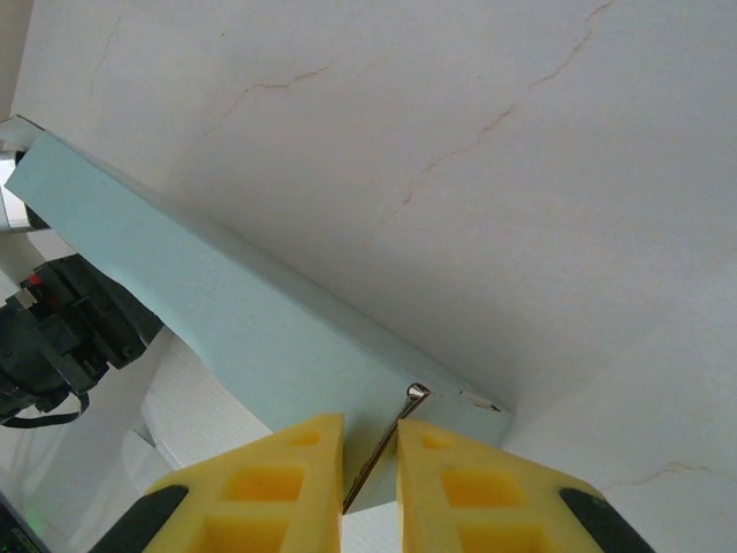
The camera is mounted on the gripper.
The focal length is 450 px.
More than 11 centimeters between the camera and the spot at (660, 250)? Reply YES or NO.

YES

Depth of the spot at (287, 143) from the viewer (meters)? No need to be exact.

I'd estimate 0.29 meters.

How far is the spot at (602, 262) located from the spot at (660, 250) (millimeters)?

They're about 21 millimeters apart.

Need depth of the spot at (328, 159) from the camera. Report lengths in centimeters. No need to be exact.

Somewhere near 27 centimeters.

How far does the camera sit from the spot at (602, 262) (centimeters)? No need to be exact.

Depth: 19 centimeters.

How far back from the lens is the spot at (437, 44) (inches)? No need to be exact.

About 9 inches from the camera.

